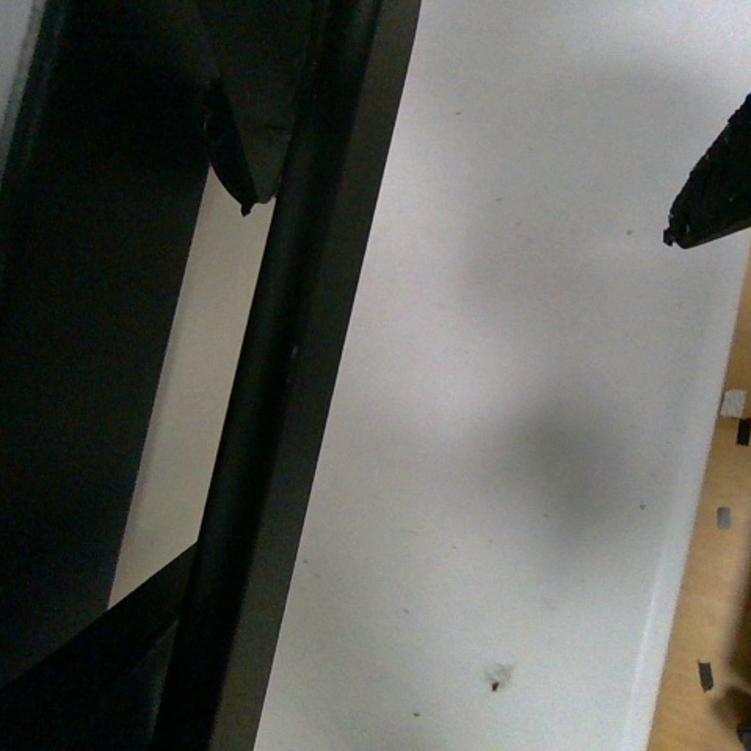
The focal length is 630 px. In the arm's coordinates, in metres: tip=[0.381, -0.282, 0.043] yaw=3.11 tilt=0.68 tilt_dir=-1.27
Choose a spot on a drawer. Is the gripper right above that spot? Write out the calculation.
Drawer: pixel (543, 469)
Spot straight below the gripper: (556, 484)
Gap right in the picture ≈ -0.005 m
Gap up in the picture ≈ 0.005 m
Picture right, in the arm's axes = (cos(yaw), sin(yaw)) = (cos(3.11), sin(3.11)) = (-1.000, 0.032)
Picture up, in the arm's axes = (-sin(yaw), cos(yaw)) = (-0.032, -1.000)
Move = gap right * picture right + gap up * picture up = -0.005 * (-1.000, 0.032) + 0.005 * (-0.032, -1.000) = (0.005, -0.005) m
Target = tip + move = (0.381, -0.282) + (0.005, -0.005) = (0.386, -0.287) m
Distance to move = sqrt(0.005^2 + (-0.005)^2) = 0.007 m
Lined up (within 0.02 m)? 0.007 < 0.02, so yes
